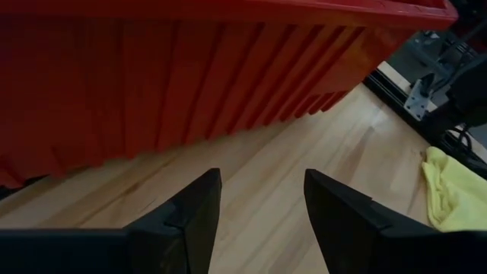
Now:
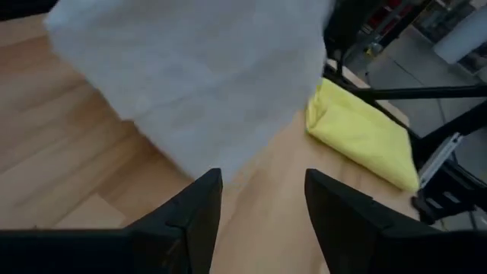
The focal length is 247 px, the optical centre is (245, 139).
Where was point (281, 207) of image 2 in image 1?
out of view
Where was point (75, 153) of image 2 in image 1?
[237, 253]
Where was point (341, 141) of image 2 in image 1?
hidden
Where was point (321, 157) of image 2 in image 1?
hidden
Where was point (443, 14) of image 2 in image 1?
out of view
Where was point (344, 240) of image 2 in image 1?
on the gripper
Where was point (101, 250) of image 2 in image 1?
on the gripper
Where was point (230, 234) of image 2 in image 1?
out of view
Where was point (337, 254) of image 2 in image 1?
on the gripper
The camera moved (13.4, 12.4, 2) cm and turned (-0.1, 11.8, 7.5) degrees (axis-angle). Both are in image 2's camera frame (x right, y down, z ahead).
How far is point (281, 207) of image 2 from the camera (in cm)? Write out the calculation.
In image 1: out of view, so can't triangulate
Depth ≈ 35.3 cm
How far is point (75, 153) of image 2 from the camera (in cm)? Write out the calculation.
In image 1: (237, 253)
Lens distortion: small
Without the rotation = (237, 253) rotated by (0.1, -11.8, -7.5) degrees = (201, 258)
Disparity in x = 201 - 75 = 126 px
Pixels from centre = 201 - 245 = -44 px
Depth = (focal length · move right - pixels from centre · move ahead) / disparity = (247 · 13.4 - (-44) · 2) / 126 = (3309.8 - (-88)) / 126 = 3397.8 / 126 = 27.0 cm
